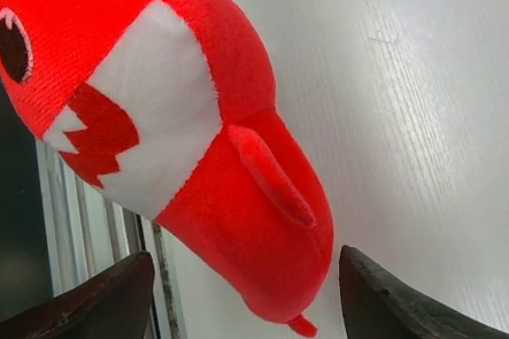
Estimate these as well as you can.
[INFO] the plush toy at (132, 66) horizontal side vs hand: Left.
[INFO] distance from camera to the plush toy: 14.4cm.
